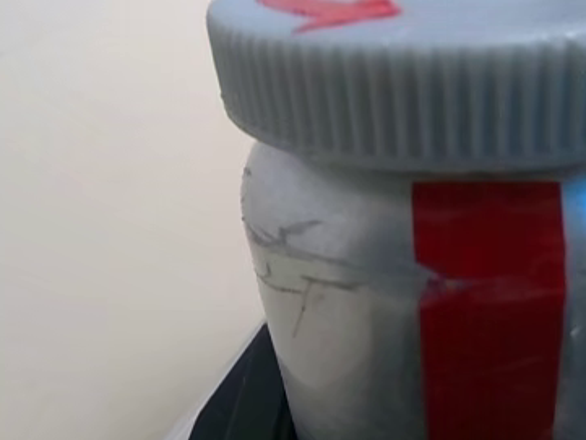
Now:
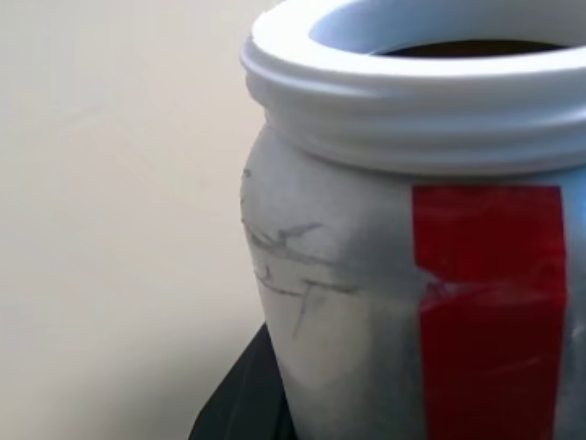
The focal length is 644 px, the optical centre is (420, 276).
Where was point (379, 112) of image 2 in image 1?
moved
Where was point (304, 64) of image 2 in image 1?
moved
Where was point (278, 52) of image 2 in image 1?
moved
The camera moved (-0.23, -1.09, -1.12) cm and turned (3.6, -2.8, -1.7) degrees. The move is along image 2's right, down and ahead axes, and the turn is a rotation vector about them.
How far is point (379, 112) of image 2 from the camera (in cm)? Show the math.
Same point in image 1: it moved, so can't triangulate
Estimated depth ≈ 5.7 cm
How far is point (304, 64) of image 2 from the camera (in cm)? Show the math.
Same point in image 1: it moved, so can't triangulate
Estimated depth ≈ 6.0 cm
